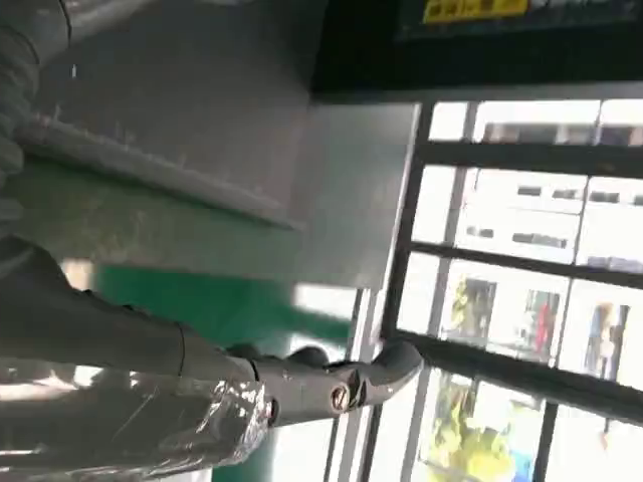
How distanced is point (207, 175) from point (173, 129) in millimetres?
51

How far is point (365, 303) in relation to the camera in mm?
896

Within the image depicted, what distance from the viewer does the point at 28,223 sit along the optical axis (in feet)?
0.919

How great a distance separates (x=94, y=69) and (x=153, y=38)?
5.3cm

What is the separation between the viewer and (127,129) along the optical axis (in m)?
0.298

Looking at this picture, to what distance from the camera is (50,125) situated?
0.833 feet

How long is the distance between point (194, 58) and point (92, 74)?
8.9 centimetres

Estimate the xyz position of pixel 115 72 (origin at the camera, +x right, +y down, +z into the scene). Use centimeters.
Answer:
(-13.6, -11.1, 28.4)

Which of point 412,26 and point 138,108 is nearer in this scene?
point 138,108

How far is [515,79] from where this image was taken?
0.385 m

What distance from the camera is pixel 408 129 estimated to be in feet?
2.678

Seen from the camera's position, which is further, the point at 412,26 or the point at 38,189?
the point at 412,26

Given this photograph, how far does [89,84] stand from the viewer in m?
0.270

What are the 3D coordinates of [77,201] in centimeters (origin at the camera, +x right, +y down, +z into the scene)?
(-17.3, -2.8, 30.5)

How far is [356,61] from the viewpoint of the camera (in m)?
0.462

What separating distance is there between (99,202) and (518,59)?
370 millimetres

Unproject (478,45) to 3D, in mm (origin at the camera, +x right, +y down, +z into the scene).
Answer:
(145, -181, 404)

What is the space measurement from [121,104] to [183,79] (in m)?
0.060

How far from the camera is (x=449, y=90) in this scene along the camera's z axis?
415mm

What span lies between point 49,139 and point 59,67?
0.042 meters
